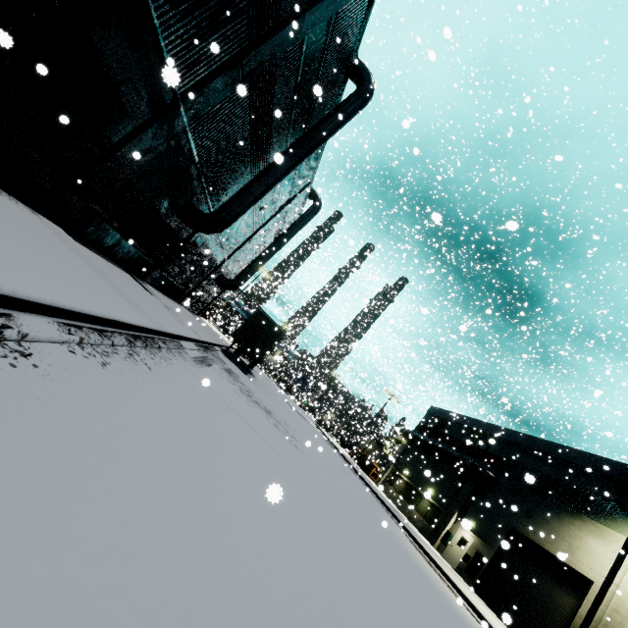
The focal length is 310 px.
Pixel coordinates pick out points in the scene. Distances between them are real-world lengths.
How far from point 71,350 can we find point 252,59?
35.3ft

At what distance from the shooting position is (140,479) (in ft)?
9.15

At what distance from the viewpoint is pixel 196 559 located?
2502mm

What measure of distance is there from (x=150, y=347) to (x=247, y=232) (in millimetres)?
18655

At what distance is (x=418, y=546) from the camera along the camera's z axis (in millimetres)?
16438

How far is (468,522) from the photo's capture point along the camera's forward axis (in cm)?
544

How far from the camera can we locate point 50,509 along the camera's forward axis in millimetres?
1856

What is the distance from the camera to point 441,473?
1114 inches

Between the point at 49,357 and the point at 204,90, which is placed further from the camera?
the point at 204,90

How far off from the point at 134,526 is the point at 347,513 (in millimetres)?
8425

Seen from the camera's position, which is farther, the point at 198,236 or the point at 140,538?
the point at 198,236

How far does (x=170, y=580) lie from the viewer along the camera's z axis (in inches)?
83.7

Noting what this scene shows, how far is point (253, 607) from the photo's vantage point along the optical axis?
8.36 ft

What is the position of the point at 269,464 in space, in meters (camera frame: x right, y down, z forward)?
(-0.96, 3.22, 6.72)

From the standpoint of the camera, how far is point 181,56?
828 cm

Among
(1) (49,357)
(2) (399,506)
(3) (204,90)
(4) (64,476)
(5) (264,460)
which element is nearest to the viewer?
(4) (64,476)

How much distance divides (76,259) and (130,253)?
7.16 metres

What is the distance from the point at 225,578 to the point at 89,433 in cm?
169

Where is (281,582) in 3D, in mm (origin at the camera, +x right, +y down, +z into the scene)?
(-335, 2731, 3195)

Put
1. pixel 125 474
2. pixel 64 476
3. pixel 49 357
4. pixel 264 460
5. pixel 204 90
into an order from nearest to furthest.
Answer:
pixel 64 476 < pixel 125 474 < pixel 49 357 < pixel 264 460 < pixel 204 90

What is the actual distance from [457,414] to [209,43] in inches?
1353

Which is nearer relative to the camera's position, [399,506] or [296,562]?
[296,562]

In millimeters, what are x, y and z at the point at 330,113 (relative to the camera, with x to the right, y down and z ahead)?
(825, -10220, 15992)
